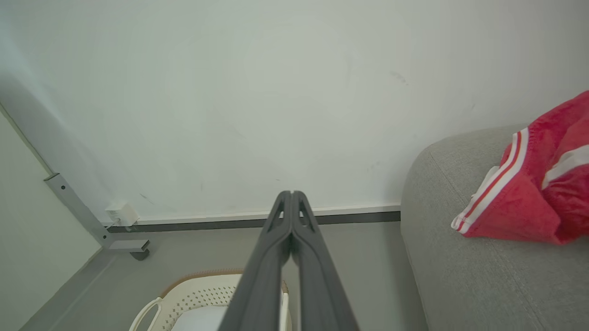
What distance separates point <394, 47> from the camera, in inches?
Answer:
18.5 inches
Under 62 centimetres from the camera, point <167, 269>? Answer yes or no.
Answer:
no
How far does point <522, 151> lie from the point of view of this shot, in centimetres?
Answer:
23.1 centimetres
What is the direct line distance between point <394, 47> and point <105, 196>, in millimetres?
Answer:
1147 millimetres
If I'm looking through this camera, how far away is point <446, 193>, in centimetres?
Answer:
33.0 centimetres
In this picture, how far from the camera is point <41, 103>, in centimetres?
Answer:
71.6 centimetres
